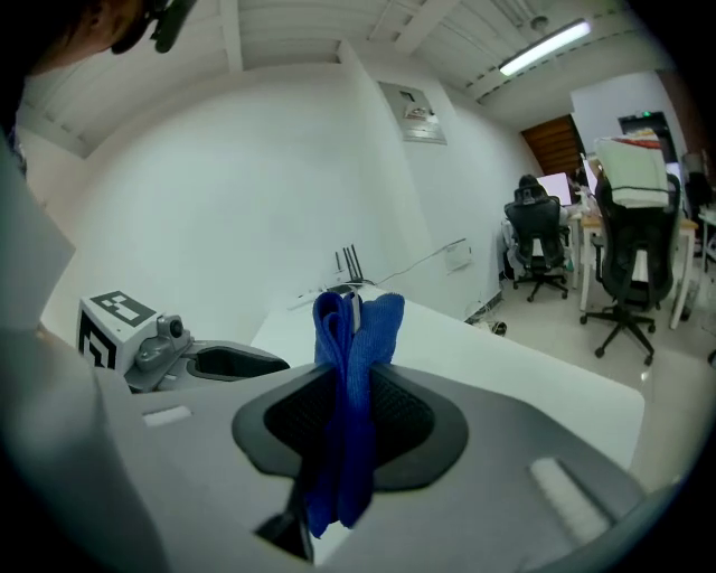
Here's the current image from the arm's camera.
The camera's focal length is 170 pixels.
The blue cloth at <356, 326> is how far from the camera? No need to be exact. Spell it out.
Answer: One hundred twelve millimetres
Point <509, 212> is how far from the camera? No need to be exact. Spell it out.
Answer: One thousand one hundred twenty-two millimetres
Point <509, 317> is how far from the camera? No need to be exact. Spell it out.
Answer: One thousand one hundred ninety-three millimetres
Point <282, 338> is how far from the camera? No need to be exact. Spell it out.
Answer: Five hundred seventy-two millimetres
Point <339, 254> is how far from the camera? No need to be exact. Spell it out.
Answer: One thousand ninety-six millimetres
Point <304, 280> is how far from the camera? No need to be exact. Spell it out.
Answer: One thousand thirty-eight millimetres
